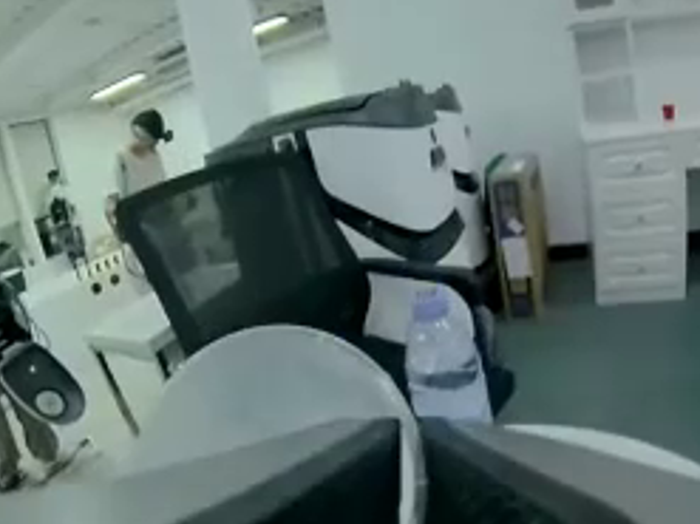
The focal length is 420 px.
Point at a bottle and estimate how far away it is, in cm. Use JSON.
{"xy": [443, 375], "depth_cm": 33.7}
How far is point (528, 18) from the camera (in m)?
2.029
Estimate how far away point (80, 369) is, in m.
2.536
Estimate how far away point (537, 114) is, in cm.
216.1
